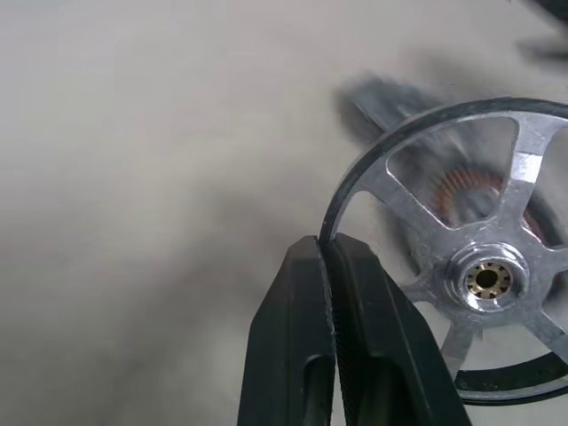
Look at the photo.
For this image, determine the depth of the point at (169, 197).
6.2 inches
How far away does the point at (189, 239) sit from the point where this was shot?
5.9 inches
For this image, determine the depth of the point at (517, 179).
3.3 inches
